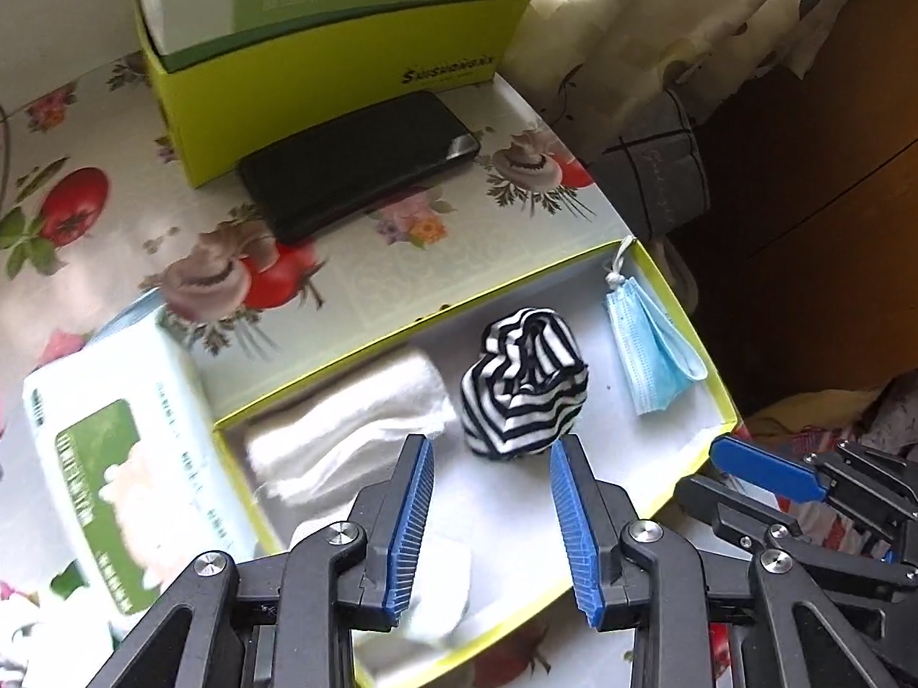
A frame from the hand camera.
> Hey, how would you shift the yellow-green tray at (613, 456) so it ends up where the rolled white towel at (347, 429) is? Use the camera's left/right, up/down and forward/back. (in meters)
left 0.145 m, up 0.033 m and back 0.068 m
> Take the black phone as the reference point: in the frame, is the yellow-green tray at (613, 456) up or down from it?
down
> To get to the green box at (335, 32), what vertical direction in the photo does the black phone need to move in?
up
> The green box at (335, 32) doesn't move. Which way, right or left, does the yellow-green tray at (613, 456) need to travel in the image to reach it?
left
